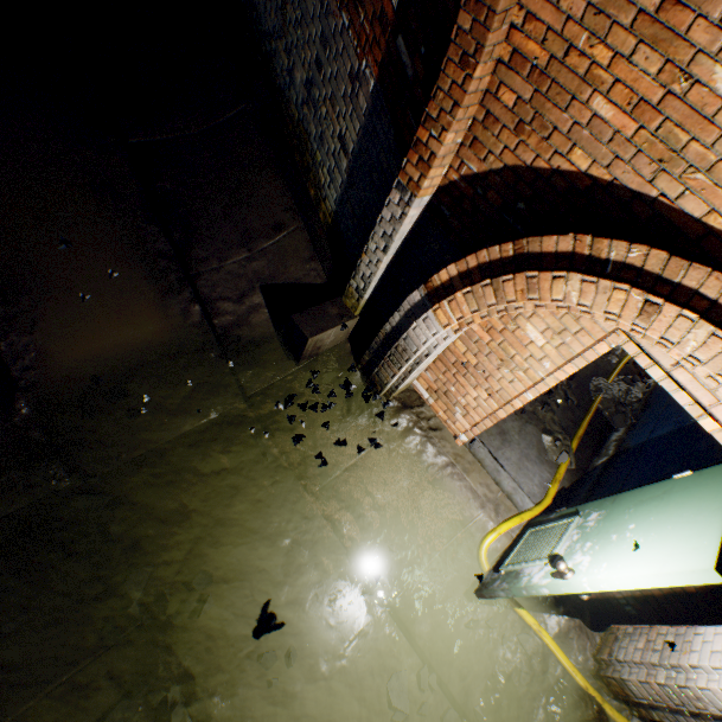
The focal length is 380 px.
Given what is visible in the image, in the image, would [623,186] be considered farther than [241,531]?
No

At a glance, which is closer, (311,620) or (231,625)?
(231,625)

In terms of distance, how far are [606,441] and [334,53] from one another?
18.7ft

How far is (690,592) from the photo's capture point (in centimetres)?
311

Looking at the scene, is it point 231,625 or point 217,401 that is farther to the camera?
point 217,401

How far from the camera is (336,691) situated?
10.4 ft

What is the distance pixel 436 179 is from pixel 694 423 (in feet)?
13.0

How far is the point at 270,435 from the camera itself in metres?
4.13

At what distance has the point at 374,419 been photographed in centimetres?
435

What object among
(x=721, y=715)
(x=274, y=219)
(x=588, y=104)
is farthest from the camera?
(x=274, y=219)

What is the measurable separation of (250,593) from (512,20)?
4.51 m

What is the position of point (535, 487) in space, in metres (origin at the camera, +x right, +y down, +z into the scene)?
(2.06, 1.49, 4.46)

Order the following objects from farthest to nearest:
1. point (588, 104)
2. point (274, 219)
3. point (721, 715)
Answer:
point (274, 219), point (721, 715), point (588, 104)

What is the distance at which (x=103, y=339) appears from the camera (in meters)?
3.55

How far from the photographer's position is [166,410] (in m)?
3.78

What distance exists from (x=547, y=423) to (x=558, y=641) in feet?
7.91

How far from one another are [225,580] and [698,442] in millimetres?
4723

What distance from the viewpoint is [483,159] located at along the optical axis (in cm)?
273

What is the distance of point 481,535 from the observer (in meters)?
3.97

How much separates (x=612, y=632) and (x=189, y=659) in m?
3.87

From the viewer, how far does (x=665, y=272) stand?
6.71 ft

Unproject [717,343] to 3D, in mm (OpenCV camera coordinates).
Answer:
(1862, -93, 1963)

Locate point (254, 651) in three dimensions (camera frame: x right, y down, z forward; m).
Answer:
(-0.87, 2.38, 3.13)
